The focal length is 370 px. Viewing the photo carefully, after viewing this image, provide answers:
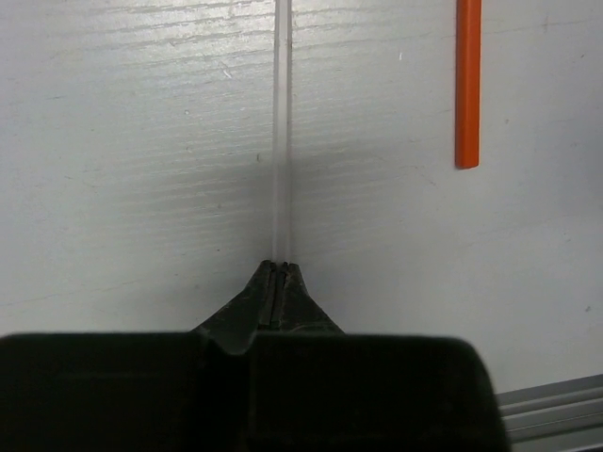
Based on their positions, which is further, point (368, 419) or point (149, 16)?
point (149, 16)

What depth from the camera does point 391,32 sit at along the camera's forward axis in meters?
0.13

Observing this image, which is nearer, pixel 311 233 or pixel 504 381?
pixel 311 233

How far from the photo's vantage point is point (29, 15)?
115mm

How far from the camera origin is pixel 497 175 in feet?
0.48

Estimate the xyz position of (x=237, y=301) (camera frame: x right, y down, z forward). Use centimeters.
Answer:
(-1.5, 2.0, 10.1)

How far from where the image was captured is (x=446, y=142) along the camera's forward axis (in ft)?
0.46

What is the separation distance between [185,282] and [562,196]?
0.16m

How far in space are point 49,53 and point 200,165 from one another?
0.06m

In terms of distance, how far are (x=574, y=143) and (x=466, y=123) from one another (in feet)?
0.16

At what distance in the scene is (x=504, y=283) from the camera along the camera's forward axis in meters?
0.16

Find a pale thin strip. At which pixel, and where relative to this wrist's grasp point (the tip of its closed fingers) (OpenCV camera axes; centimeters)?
(281, 132), offset (0.1, -5.2, -1.6)

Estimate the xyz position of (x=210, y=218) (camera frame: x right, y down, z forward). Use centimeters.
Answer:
(-3.2, -0.4, 14.1)

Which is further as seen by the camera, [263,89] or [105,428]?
[263,89]

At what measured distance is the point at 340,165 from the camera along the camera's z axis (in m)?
0.14

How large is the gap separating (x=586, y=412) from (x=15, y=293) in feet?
0.90

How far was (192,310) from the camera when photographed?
6.01 inches

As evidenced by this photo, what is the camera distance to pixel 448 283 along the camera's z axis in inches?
6.32
